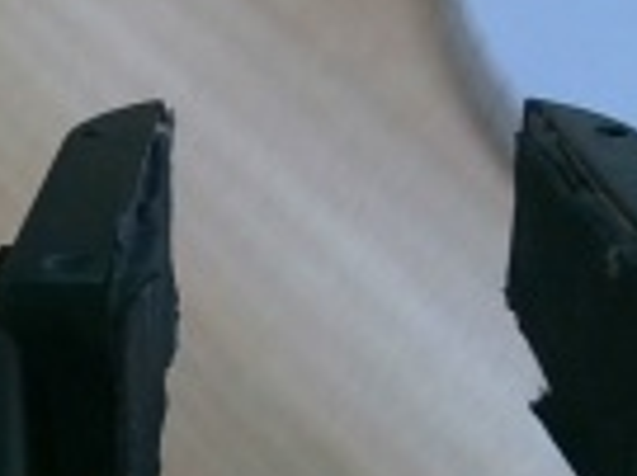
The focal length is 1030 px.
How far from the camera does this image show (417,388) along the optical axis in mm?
185

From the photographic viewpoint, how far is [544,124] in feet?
0.330

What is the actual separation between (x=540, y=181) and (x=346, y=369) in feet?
0.311

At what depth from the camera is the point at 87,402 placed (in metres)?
0.075

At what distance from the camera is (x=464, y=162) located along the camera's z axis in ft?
0.654

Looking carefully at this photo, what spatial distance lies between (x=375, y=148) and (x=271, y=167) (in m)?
0.020

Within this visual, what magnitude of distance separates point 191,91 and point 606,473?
13.6 cm

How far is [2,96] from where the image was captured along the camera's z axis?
202 millimetres

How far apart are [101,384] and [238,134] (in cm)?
12.9

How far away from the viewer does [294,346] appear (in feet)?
0.613

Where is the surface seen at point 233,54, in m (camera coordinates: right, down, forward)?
(-0.017, -0.038, 0.206)

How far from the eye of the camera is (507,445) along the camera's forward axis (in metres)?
0.182

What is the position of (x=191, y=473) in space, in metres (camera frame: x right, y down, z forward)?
(-0.022, 0.040, 0.179)

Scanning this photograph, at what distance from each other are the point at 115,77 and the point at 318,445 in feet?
0.269

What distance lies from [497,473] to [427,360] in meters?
0.022

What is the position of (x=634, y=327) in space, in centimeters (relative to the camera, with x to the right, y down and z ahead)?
(2.3, 0.6, 7.9)

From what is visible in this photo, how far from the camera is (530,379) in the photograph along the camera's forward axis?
18.6 cm

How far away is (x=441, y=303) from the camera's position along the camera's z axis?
19.0 cm

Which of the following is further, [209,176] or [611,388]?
[209,176]
